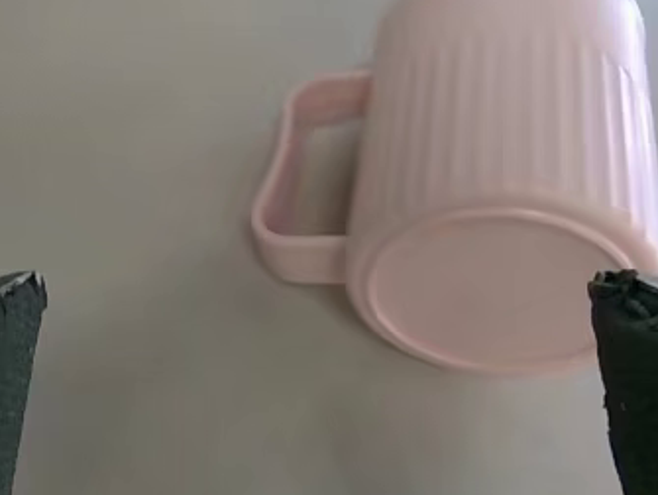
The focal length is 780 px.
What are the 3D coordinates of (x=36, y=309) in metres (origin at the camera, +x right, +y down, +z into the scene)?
(-0.039, 0.008, 0.099)

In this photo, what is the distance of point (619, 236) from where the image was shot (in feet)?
0.537

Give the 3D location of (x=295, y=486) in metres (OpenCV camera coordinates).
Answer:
(-0.008, 0.053, 0.172)

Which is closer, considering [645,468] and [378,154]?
[645,468]

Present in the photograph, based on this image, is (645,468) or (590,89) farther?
(590,89)

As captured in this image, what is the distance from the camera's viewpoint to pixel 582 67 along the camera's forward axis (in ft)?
0.604

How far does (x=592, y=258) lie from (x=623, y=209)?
0.012 m

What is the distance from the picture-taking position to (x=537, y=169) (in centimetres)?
16.5

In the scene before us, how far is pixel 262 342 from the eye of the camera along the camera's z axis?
0.193 metres

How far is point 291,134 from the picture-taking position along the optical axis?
23.0 centimetres

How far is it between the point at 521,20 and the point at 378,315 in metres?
0.079

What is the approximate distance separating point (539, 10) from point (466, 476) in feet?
0.368

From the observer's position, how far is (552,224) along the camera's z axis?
163 millimetres

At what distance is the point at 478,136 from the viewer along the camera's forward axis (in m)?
0.172

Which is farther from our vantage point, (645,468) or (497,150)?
(497,150)

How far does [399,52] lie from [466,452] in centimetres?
10.1

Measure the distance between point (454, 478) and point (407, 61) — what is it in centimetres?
10.2

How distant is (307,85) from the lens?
0.236 meters

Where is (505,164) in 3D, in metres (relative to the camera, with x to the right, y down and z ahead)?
(0.036, -0.017, 0.166)

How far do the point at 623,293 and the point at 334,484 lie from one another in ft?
0.318

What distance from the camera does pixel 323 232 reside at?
0.722ft
